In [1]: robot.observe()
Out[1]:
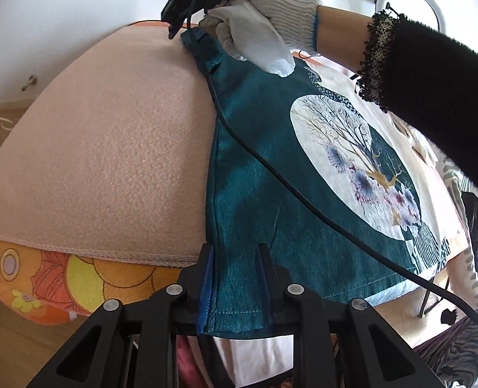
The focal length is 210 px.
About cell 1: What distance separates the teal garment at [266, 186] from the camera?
165 mm.
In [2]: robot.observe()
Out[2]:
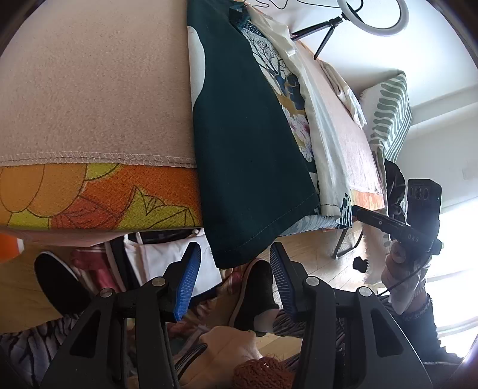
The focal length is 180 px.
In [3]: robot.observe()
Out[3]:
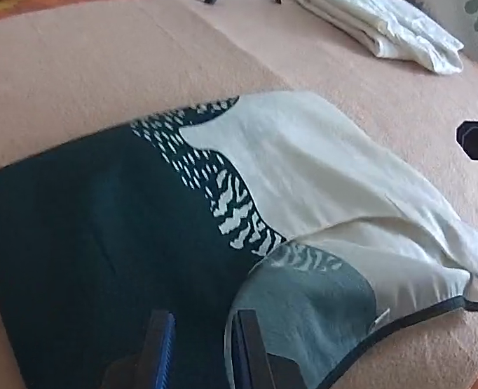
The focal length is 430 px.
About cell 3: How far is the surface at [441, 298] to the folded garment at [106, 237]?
202 mm.
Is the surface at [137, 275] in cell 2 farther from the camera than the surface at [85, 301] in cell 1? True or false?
True.
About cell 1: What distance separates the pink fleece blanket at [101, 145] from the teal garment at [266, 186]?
139 mm.
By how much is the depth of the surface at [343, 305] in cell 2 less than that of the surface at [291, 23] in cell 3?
474 mm.
